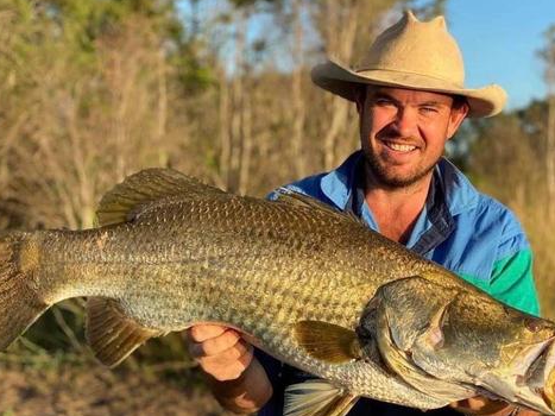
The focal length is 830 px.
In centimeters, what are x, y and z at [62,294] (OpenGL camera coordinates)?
(-65, -26, -256)

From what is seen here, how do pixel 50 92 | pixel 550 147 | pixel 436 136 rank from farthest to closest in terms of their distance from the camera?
pixel 550 147, pixel 50 92, pixel 436 136

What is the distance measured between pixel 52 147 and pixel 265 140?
477 centimetres

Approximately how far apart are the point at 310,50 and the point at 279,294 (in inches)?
401

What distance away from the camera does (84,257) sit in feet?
8.31

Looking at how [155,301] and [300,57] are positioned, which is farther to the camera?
[300,57]

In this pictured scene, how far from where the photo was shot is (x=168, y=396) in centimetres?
804

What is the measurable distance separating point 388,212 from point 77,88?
7.78m

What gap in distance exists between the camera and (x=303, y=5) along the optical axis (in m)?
12.0

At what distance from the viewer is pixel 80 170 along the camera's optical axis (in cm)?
959

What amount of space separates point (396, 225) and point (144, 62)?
26.6ft

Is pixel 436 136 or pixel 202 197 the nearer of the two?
pixel 202 197

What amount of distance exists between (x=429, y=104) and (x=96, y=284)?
139 cm

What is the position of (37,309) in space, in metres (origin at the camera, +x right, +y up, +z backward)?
(-0.73, -0.31, -2.56)

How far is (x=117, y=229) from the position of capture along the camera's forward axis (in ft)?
8.35

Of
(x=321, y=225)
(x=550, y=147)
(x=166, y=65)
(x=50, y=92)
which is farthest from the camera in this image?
(x=550, y=147)

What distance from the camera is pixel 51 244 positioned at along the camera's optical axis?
2569 mm

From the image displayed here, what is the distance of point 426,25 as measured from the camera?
327 cm

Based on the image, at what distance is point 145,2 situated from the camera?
16.3 m

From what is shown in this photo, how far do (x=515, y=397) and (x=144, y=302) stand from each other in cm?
109

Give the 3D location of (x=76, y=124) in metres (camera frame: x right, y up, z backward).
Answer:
(-2.34, 0.98, -9.85)

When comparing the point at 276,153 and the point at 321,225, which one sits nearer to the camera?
the point at 321,225

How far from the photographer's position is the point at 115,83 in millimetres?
9858
